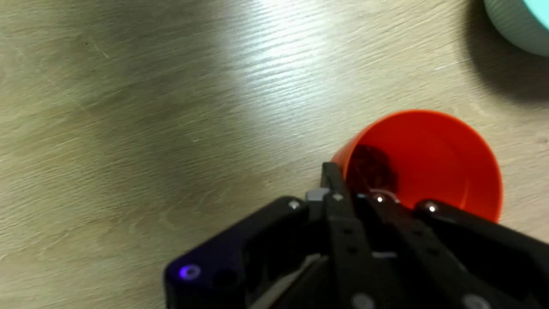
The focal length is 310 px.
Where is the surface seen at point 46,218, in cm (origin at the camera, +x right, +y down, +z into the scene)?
(-20.2, 5.5, 27.7)

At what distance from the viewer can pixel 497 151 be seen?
298mm

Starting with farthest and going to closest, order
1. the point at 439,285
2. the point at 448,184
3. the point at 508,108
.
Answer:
the point at 508,108, the point at 448,184, the point at 439,285

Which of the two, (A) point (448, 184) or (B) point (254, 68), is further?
(B) point (254, 68)

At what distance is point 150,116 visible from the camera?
11.18 inches

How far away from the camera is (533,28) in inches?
9.33

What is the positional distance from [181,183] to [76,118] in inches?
4.31

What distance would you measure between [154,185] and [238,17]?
0.561 feet

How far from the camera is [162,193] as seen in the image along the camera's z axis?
0.926 feet

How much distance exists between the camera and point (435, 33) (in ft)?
0.982

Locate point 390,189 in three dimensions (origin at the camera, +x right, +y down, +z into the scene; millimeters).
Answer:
(90, 27, 248)

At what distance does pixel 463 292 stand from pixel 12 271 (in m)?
0.347

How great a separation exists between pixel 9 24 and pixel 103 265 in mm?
230

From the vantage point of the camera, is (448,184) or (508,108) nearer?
(448,184)

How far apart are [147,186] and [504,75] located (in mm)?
349

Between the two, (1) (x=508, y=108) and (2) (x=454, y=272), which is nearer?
(2) (x=454, y=272)

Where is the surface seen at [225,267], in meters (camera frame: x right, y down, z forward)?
(-0.014, 0.032, 0.089)

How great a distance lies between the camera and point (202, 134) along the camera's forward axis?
28.6 centimetres

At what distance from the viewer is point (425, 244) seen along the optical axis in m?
0.092

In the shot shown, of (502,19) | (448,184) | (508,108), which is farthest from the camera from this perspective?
(508,108)

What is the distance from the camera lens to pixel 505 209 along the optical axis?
0.296 metres

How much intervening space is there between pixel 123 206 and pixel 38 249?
0.082 m

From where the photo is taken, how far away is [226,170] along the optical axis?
11.24 inches
